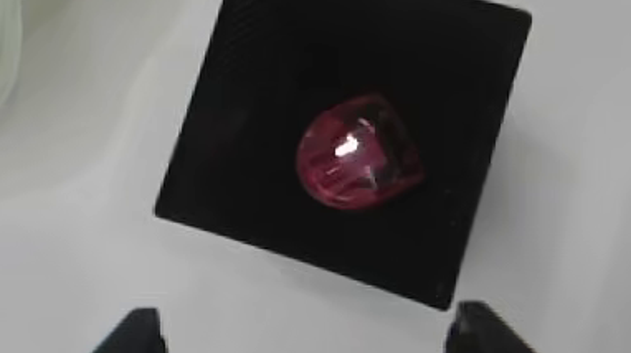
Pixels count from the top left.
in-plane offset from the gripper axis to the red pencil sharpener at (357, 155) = 0.020 metres right; 0.026 metres down.
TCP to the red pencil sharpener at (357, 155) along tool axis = 0.120 metres.
